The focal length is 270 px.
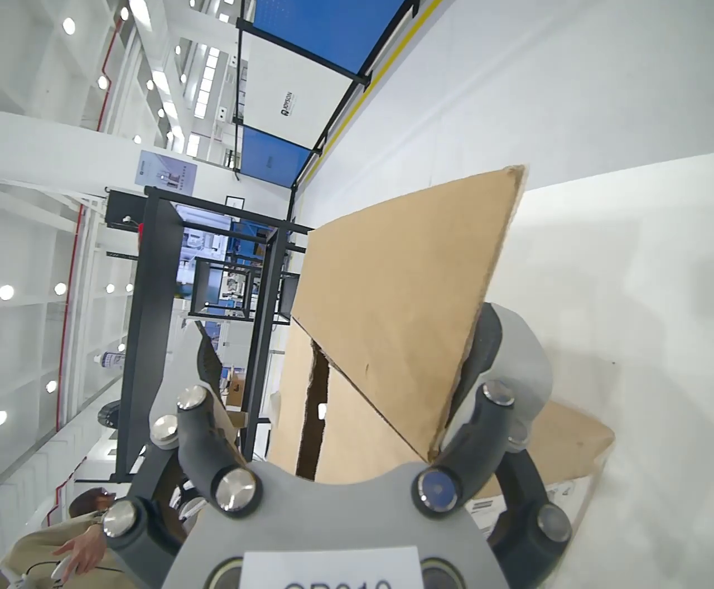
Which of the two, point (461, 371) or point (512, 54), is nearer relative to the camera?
point (461, 371)

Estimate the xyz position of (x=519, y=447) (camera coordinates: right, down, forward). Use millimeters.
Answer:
(49, 45, 75)

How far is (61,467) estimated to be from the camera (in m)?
3.068

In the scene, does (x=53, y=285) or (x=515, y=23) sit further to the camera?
(x=53, y=285)

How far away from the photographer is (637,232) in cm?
16.8

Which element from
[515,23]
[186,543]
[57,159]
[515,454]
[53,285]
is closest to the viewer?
[186,543]

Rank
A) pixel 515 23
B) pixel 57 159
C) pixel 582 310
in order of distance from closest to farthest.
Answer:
pixel 582 310 → pixel 515 23 → pixel 57 159

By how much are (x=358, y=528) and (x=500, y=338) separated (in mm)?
64

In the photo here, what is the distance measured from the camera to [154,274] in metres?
0.688

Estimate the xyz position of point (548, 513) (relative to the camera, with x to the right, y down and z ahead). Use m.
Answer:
(0.050, 0.055, 0.061)

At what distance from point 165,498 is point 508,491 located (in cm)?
9.3

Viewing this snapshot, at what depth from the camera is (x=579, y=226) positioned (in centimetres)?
20.4

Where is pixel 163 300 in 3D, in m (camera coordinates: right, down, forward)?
(-0.546, 0.034, 0.786)

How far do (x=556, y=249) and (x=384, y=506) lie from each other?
0.815ft

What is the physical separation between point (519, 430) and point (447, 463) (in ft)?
0.096

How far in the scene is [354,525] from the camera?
0.053 m

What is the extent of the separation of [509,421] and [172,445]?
9.2 centimetres

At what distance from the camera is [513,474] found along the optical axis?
7.2cm

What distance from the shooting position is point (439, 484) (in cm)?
5.6

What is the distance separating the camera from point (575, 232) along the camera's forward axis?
20.6 centimetres

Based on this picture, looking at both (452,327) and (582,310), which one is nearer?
(452,327)

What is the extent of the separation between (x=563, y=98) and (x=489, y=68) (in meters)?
0.478

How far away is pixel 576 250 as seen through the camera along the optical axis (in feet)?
0.671
